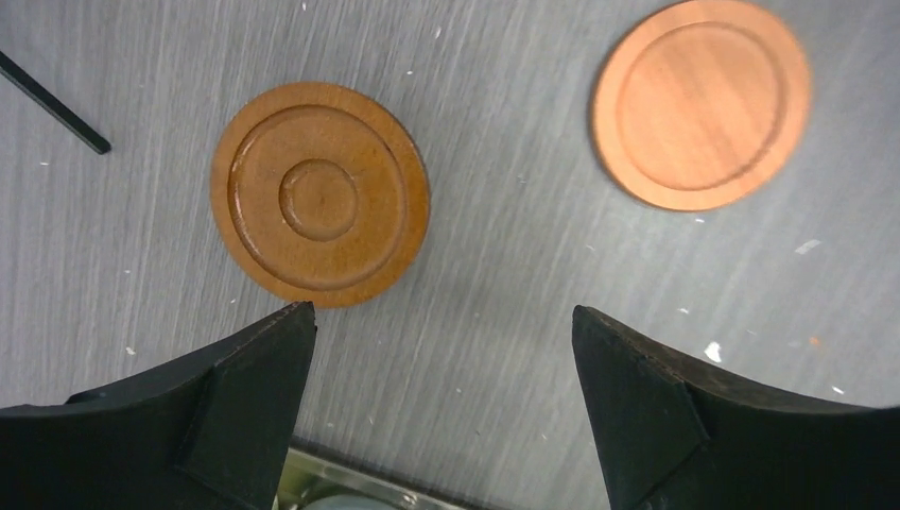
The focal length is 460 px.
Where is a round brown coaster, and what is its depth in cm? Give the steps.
Position in the image: (319, 181)
Endpoints: (319, 83), (319, 305)
Size in pixels = 305 - 83 = 222 px
Real size ≈ 10.7 cm
Depth = focal length × real size / size in pixels = 460 × 10.7 / 222 = 22.2 cm
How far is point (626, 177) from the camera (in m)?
0.207
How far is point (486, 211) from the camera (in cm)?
22.5
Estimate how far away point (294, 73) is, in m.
0.220
